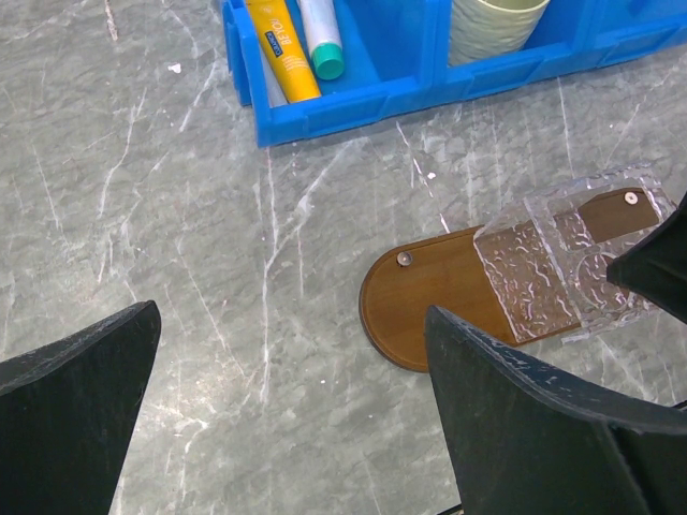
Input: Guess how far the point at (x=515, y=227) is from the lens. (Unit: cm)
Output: Its depth is about 38.7 cm.
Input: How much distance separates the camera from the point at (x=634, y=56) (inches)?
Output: I'd say 19.0 in.
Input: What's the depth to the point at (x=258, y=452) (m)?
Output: Close to 0.335 m.
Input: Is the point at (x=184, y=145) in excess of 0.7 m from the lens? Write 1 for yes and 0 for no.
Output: 0
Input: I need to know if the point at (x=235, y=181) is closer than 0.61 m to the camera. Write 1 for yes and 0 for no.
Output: 1
